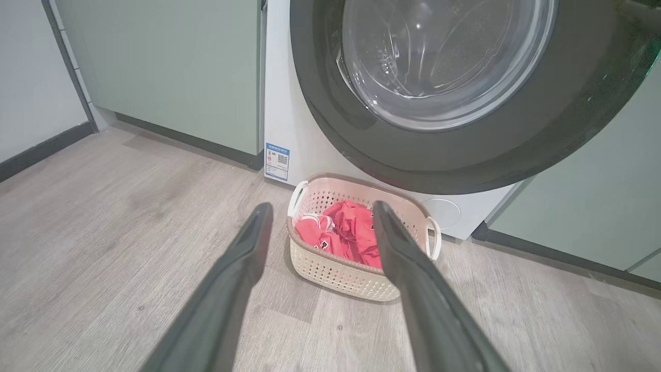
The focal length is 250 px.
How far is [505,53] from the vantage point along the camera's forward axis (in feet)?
1.42

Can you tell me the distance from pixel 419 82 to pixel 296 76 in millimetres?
257

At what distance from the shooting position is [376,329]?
52.2cm

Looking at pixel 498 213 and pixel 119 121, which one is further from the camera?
pixel 119 121

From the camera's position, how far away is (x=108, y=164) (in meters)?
0.73

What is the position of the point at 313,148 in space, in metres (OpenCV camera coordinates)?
(-0.045, -0.122, 0.648)

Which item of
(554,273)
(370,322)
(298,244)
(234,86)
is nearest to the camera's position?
(298,244)

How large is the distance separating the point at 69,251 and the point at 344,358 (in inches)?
24.66

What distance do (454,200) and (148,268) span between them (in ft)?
2.38

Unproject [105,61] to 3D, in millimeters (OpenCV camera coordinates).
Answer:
(-618, -368, 660)

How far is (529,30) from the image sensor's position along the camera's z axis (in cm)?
40.0

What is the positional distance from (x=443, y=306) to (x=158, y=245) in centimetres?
67.2

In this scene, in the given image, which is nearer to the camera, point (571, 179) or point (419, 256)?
point (419, 256)

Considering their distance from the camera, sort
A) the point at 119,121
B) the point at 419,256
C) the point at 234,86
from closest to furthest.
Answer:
the point at 419,256, the point at 234,86, the point at 119,121

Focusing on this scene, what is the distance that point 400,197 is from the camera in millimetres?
617

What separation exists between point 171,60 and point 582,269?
1328 millimetres

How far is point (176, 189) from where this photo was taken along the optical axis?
2.328 feet

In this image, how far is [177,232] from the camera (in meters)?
0.61

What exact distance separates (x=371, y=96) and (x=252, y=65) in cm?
27.7

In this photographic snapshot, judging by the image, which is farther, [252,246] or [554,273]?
[554,273]

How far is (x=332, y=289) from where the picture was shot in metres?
0.57

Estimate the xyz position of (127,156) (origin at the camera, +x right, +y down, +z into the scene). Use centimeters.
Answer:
(-63.7, -12.3, 77.1)

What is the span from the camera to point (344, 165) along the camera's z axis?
2.148ft
